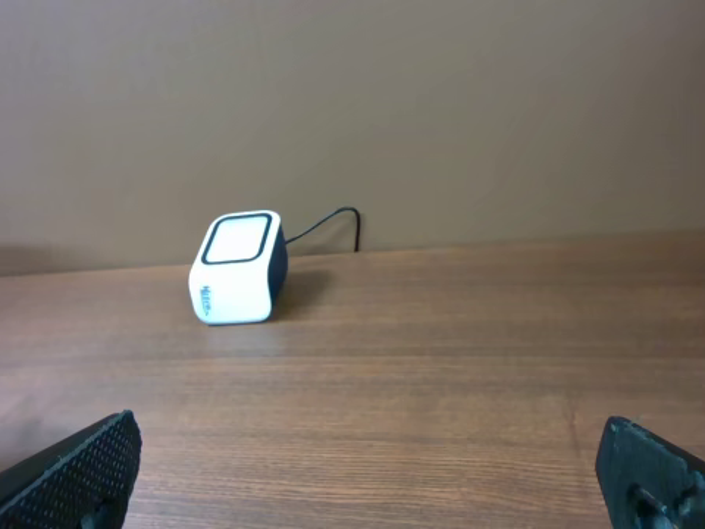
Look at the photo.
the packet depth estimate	No packet in this image
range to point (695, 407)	31.9 cm
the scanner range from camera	50.5 cm
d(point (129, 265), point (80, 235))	8.5 cm
